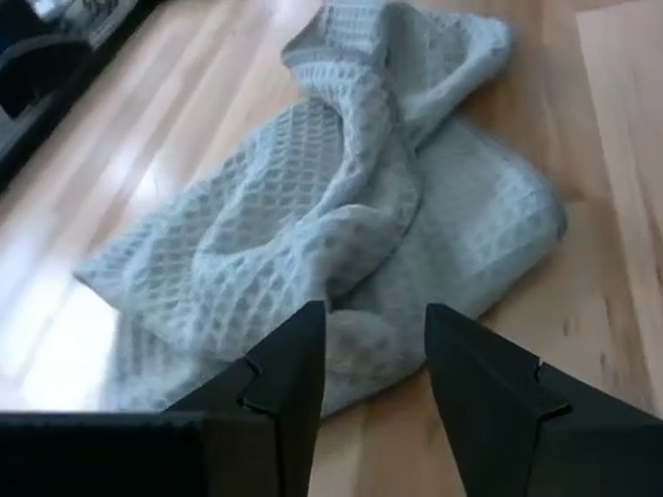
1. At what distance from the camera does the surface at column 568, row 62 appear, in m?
0.254 metres.
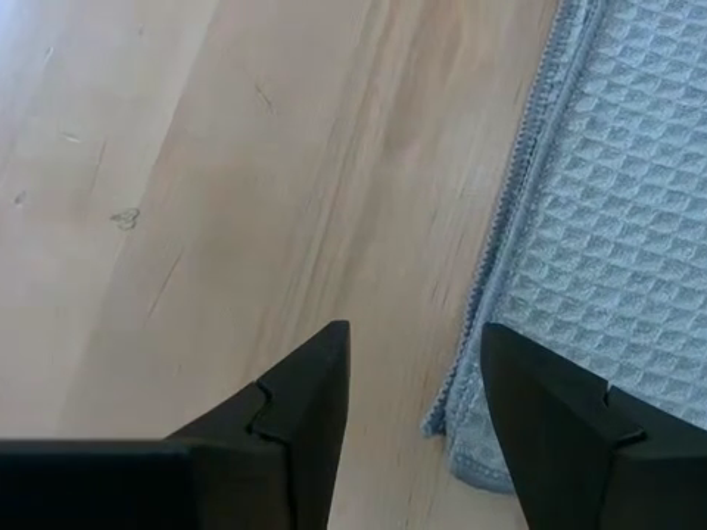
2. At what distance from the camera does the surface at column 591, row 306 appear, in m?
0.136 metres.
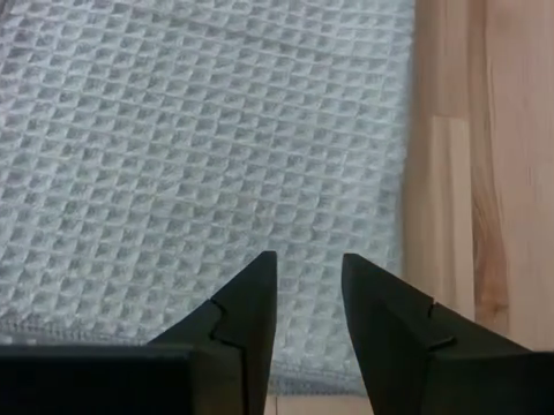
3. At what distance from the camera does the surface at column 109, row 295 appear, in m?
0.148 metres.
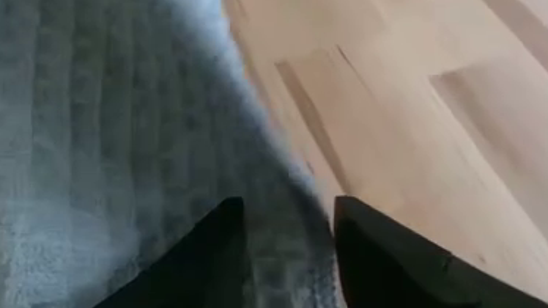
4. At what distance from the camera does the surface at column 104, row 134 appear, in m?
0.118 metres.
